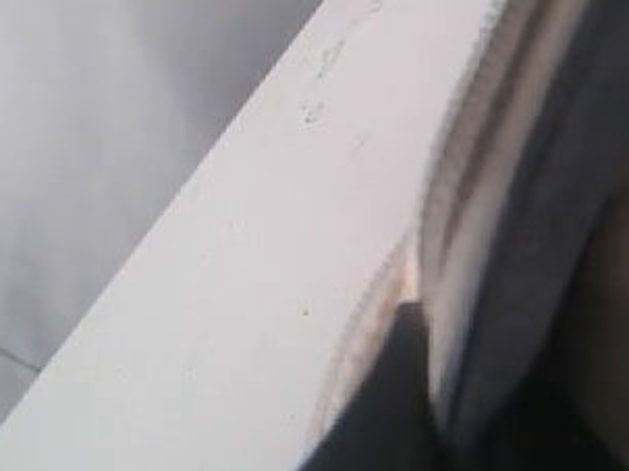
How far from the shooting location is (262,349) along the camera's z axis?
0.369m

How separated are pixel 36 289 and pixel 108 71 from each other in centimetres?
10.4

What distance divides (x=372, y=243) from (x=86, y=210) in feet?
0.549

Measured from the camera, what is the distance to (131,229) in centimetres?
49.4

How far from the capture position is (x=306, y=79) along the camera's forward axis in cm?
44.1

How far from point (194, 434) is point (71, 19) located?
0.176 m

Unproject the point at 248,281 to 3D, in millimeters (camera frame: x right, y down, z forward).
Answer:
(-24, 17, 394)

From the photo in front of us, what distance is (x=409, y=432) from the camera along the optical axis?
0.291ft

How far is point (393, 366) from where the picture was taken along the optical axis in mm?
100

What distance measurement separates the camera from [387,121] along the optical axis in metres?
0.393

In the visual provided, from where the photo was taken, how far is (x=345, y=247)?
37.0 cm

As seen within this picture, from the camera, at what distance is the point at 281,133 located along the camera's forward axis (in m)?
0.431

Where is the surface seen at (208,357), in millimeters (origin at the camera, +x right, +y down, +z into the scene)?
(-37, 43, 386)

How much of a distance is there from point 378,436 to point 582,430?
1.7 cm

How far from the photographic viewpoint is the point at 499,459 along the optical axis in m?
0.084

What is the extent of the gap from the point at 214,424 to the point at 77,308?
0.154 metres

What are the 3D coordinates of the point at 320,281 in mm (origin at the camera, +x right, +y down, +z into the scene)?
(2, 16, 369)

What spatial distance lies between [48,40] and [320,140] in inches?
4.64
